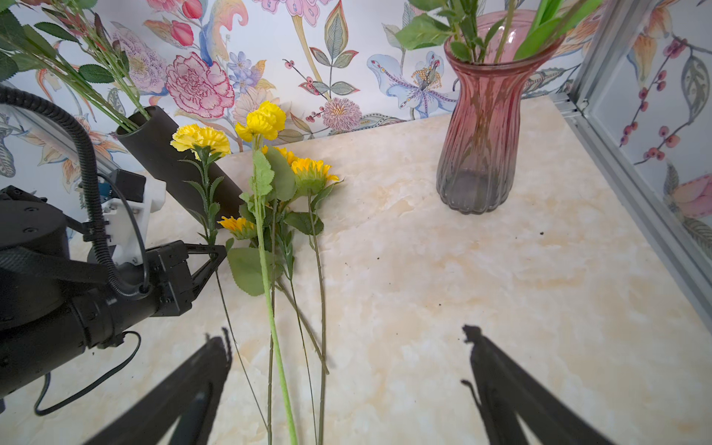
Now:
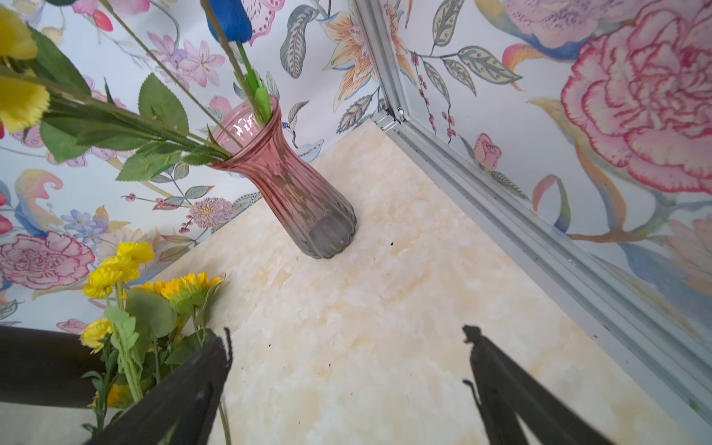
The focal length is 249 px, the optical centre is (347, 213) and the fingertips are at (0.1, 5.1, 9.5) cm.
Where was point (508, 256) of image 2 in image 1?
[695, 312]
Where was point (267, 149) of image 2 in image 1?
[509, 79]
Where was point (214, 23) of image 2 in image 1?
out of view
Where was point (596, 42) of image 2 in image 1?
out of view
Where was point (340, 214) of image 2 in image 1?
[497, 178]
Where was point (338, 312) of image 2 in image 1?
[459, 265]
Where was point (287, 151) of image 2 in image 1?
[517, 90]
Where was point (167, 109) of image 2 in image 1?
out of view
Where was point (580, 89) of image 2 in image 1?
out of view
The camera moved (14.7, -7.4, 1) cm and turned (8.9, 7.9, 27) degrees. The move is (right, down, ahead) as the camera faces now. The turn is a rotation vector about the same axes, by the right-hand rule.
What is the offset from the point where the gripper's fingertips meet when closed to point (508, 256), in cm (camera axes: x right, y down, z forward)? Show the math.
In image 1: (695, 312)
Lens distortion: small
Corrected for the turn = (695, 312) rotated by (-8.9, -7.9, -27) degrees = (629, 195)
Shift in x = 629 − 508 = 121 px
Pixels from centre = 629 − 347 = 282 px
Depth = (focal length × move right − pixels from centre × move ahead) / shift = (249 × 14.7 − 282 × 1) / 121 = (3660.3 − 282) / 121 = 3378.3 / 121 = 27.9 cm
Right of the camera ≈ 18.1 cm
Down from the camera ≈ 4.5 cm
From the fingertips = (right, down, depth) − fingertips = (18.1, 4.5, 27.9) − (0.1, 5.1, 9.5) = (18.0, -0.6, 18.4) cm
Between the fingers? no
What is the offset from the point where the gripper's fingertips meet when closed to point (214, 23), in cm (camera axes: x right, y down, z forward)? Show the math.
In image 1: out of view, so can't triangulate
Depth ≈ 19.2 cm
Right of the camera ≈ -10.3 cm
Down from the camera ≈ -13.7 cm
From the fingertips = (right, down, depth) − fingertips = (-10.3, -13.7, 19.2) − (0.1, 5.1, 9.5) = (-10.4, -18.8, 9.7) cm
Between the fingers? no
